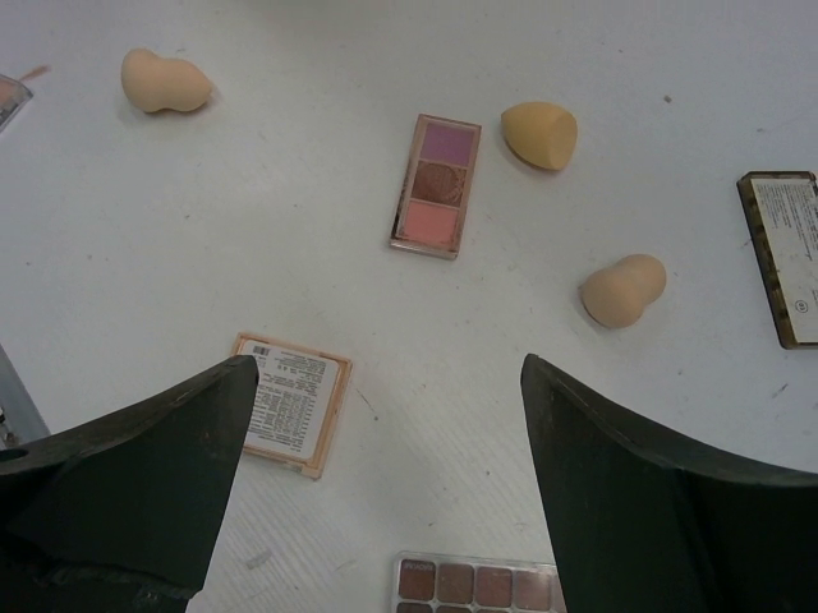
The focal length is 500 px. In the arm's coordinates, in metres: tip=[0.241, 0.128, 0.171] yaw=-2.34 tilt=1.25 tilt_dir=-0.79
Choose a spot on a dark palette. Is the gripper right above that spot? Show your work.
Dark palette: pixel (432, 584)
Where the gripper would land: (381, 436)
Offset right in the picture ≈ 0.030 m
Offset up in the picture ≈ -0.078 m
Picture right, in the arm's axes = (cos(yaw), sin(yaw)) = (cos(-2.34), sin(-2.34)) = (-0.696, -0.718)
Picture up, in the arm's axes = (-sin(yaw), cos(yaw)) = (0.718, -0.696)
Move = offset right · picture right + offset up · picture up = 0.030 · (-0.696, -0.718) + (-0.078) · (0.718, -0.696) = (-0.077, 0.033) m
New position = tip + move = (0.241, 0.128) + (-0.077, 0.033) = (0.164, 0.161) m
Distance to move = √((-0.077)² + 0.033²) = 0.084 m
Lined up (within 0.02 m)? 0.084 ≥ 0.02, so no
